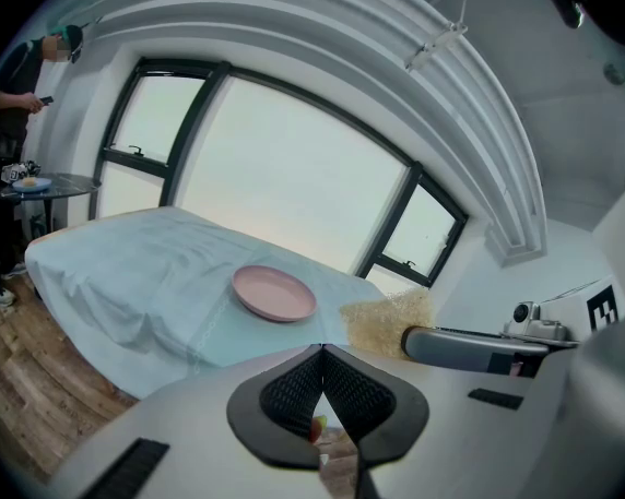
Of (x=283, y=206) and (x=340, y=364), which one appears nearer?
(x=340, y=364)

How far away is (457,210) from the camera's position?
53.79 inches

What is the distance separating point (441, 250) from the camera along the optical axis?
150.6 centimetres

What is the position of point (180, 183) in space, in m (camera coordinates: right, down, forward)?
(-1.020, -0.521, 1.061)

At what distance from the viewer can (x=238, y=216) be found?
3.958ft

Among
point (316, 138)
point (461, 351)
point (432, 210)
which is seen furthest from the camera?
point (432, 210)

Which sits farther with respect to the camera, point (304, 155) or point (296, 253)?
point (304, 155)

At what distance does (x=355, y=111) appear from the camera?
39.60 inches

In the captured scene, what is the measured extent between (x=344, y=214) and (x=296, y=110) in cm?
88.5

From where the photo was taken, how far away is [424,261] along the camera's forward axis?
152.1cm

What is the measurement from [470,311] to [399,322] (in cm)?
178.7

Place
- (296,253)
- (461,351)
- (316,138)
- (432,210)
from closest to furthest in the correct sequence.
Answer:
(461,351)
(296,253)
(316,138)
(432,210)

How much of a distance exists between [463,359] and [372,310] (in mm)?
77

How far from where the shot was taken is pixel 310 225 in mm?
1296

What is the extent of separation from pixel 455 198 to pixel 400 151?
2.509 ft

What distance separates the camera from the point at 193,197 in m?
1.115

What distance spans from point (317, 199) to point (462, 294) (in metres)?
1.627

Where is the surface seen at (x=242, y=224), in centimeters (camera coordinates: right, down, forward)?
(-54.4, -19.8, 122.6)

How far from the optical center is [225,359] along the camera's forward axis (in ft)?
0.740

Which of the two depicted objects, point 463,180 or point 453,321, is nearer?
point 463,180

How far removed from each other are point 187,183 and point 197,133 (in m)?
0.387

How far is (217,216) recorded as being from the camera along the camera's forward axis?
3.883ft

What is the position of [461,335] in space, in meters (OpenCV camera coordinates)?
(0.098, 0.056, 0.076)
